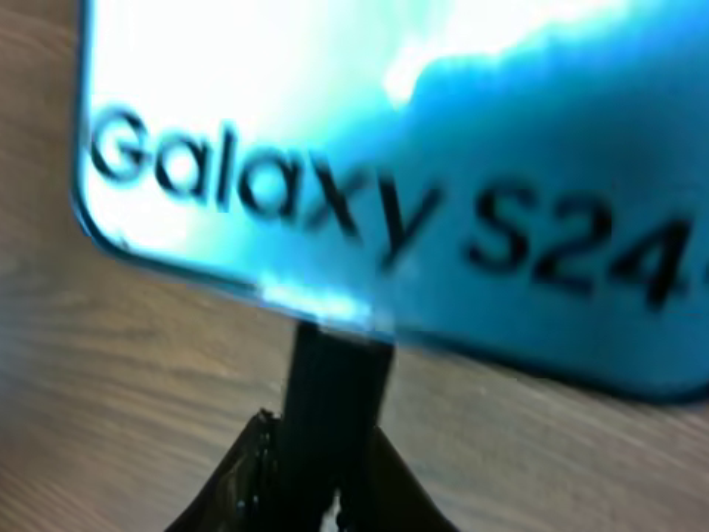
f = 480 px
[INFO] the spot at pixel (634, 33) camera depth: 4.4 cm.
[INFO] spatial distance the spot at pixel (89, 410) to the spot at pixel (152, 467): 5.7 cm.
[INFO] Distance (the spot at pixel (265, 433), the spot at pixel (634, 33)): 7.3 cm.
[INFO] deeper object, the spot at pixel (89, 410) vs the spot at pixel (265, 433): The spot at pixel (89, 410).
